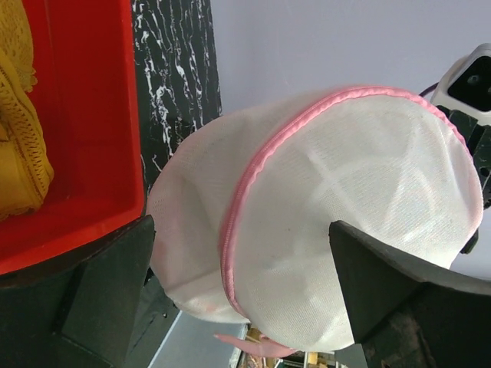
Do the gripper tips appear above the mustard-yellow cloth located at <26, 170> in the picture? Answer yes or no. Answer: no
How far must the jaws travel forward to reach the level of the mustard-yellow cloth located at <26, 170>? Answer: 61 mm
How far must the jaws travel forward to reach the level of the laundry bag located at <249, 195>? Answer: 12 mm
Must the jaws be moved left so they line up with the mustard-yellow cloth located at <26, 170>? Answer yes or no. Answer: yes
